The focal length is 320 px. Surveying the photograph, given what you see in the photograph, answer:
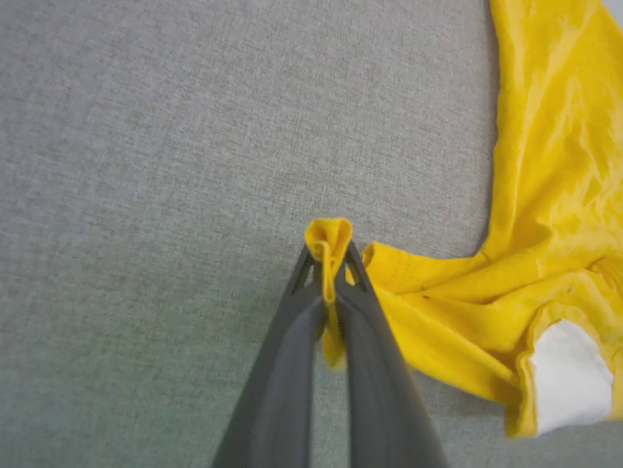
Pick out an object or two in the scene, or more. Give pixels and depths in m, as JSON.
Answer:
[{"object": "yellow cloth", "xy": [585, 214], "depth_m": 0.176}]

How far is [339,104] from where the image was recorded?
0.153 metres

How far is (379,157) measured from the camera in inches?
6.09

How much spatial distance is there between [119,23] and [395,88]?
13.2 cm

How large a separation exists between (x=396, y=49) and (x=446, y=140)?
0.193 feet

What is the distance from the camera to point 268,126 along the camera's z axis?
139 mm

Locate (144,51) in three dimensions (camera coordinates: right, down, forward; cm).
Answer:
(-6.9, -7.6, 12.8)

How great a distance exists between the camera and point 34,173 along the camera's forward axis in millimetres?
108

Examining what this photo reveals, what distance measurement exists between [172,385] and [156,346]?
0.049ft

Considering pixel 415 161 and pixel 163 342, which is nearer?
pixel 163 342

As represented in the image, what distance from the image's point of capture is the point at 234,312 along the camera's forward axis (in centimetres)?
12.2

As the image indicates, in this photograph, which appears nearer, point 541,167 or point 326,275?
point 326,275

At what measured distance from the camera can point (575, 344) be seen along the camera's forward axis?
14.8cm

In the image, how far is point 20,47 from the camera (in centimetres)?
11.4

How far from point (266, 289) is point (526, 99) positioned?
0.618 ft

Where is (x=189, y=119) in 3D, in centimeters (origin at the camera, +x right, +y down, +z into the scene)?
(-5.0, -4.7, 12.9)

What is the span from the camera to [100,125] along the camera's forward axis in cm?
11.7

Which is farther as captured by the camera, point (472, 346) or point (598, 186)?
point (598, 186)
